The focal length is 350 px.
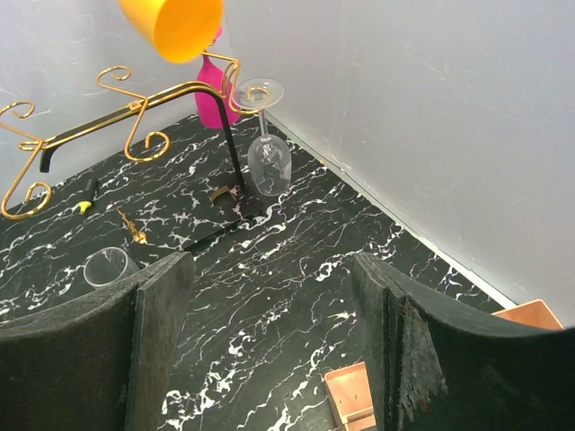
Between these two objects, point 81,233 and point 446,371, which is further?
point 81,233

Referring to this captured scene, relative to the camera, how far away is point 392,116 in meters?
0.607

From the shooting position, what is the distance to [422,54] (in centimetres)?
50.2

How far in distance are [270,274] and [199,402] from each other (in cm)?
23.3

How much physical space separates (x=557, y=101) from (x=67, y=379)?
51.2 cm

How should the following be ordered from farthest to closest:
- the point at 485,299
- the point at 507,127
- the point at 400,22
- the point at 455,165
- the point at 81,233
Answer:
the point at 81,233
the point at 485,299
the point at 455,165
the point at 400,22
the point at 507,127

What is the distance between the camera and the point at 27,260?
0.688 metres

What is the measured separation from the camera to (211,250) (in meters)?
0.679

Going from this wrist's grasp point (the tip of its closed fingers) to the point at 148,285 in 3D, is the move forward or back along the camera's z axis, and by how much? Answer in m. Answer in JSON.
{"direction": "back", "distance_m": 0.045}

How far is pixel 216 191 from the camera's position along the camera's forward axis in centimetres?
73.9

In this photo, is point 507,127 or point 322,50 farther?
point 322,50

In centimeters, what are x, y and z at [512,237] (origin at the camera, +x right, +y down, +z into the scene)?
(34.7, 2.9, 54.2)

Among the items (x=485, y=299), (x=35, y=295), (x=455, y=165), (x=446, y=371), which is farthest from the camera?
(x=35, y=295)

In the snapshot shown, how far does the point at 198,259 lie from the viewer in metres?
0.670

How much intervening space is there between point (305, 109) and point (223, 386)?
581mm

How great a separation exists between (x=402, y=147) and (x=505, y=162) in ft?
0.575

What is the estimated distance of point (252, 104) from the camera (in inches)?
17.97

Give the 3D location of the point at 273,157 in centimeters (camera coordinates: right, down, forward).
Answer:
(-2.2, -9.3, 54.0)

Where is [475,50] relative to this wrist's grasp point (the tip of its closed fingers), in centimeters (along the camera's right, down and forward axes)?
(24.5, -22.9, 29.3)

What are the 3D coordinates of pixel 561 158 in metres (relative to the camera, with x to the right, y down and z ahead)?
(0.335, -0.074, 0.429)

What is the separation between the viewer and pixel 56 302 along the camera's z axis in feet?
2.072

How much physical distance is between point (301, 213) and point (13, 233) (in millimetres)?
603

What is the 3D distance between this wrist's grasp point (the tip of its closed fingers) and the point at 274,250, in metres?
0.524

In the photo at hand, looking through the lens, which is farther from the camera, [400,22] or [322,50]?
[322,50]

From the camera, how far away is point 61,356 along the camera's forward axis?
64 mm

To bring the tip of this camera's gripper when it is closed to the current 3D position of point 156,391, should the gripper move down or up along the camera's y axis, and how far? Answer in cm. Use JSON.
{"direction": "down", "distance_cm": 3.9}

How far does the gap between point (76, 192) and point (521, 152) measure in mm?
847
